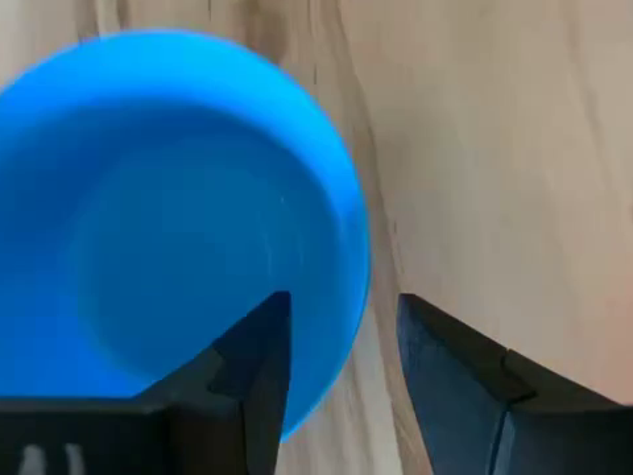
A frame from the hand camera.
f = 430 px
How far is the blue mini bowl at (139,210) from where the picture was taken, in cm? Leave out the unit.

14.4

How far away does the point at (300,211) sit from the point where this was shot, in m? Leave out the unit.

0.136

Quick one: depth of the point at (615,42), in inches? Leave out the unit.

5.4

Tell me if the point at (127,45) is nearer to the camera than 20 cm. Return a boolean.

true

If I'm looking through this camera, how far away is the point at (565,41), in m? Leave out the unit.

0.137

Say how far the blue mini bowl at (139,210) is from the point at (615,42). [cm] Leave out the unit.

16.4

